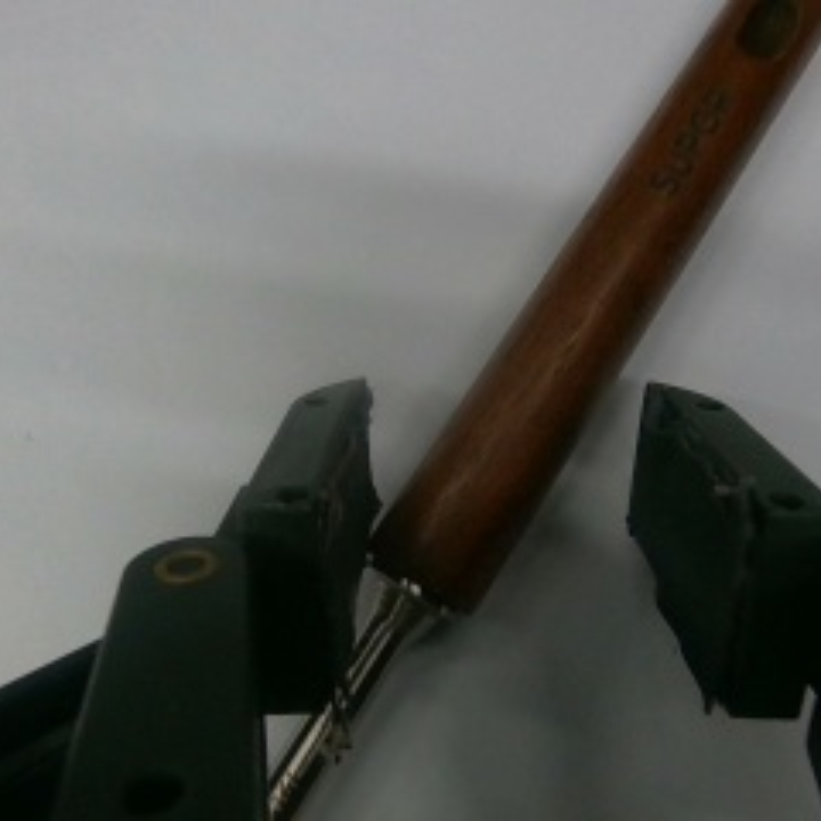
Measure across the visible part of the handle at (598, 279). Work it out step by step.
True size ≈ 1.6 cm
Edges: (562, 257), (655, 314)
Apparent size = √((655 - 562)² + (314 - 257)²) = 109 px
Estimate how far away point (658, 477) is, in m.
0.088
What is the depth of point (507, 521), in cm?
10.1
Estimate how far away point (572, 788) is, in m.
0.104
